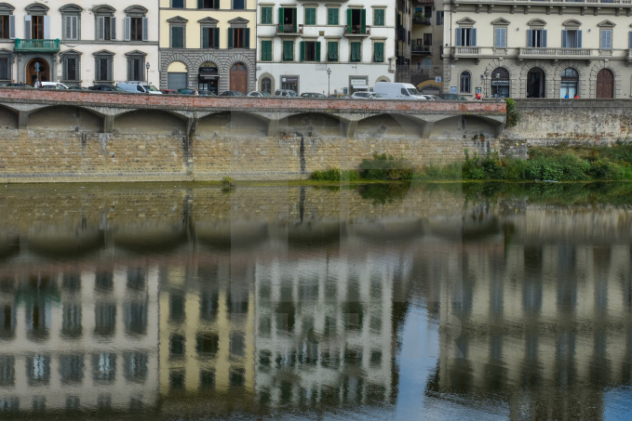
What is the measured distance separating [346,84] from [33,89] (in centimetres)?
1961

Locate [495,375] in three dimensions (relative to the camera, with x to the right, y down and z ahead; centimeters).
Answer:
(390, 359, 2279)

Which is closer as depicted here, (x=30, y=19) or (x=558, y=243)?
(x=558, y=243)

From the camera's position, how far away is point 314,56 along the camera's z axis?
62599mm

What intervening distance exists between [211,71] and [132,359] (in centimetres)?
3975

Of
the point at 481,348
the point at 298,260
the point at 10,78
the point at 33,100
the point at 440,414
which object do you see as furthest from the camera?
the point at 10,78

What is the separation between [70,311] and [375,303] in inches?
327

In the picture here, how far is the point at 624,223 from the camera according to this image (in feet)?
143

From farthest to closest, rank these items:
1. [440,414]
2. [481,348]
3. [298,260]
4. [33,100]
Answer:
[33,100]
[298,260]
[481,348]
[440,414]

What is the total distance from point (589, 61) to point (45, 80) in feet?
108

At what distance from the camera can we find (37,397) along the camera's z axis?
22.0 meters

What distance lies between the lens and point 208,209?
45.5 metres

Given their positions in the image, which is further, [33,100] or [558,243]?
[33,100]

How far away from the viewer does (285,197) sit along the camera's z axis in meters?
49.7

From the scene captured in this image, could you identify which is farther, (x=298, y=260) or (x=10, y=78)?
(x=10, y=78)

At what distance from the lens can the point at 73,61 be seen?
60694 mm

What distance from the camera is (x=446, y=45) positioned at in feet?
208

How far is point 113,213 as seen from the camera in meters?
43.7

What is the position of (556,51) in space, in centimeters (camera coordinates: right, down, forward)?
(1477, -978, 6373)

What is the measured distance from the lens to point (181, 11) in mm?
61007

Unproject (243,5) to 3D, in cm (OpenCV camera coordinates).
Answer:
(-428, -1213, 6151)

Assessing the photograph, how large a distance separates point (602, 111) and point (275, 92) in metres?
18.7

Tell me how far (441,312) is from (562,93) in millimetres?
39621
